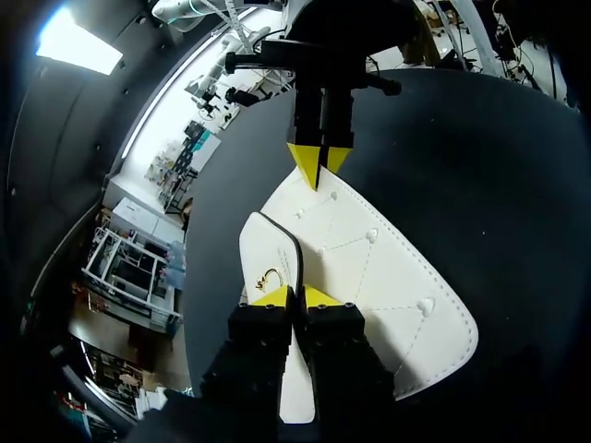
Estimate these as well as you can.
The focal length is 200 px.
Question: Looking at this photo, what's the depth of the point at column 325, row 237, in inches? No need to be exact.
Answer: It's 6 in away.

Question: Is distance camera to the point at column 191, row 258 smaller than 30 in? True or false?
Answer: true

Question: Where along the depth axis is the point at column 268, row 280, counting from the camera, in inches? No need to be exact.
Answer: The point at column 268, row 280 sits about 6 in away.

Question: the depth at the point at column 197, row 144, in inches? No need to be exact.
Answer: About 84 in.

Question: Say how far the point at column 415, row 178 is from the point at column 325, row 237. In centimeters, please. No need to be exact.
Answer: 10 cm

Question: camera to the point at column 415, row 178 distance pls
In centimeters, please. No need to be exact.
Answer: Roughly 15 cm from the viewpoint.

